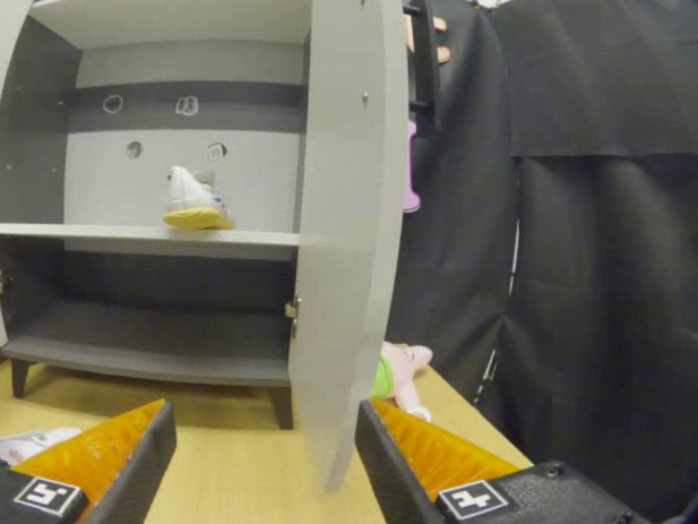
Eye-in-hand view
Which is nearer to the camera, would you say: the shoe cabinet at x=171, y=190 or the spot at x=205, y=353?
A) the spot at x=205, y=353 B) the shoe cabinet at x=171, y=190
B) the shoe cabinet at x=171, y=190
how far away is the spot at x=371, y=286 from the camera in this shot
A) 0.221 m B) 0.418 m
A) 0.221 m
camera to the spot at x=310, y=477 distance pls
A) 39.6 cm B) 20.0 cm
A) 39.6 cm
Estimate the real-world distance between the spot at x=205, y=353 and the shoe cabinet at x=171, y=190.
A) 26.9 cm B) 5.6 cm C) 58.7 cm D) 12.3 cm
A) 26.9 cm
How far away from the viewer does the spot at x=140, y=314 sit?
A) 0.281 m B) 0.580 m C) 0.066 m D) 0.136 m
B) 0.580 m
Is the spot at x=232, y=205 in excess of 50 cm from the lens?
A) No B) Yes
B) Yes
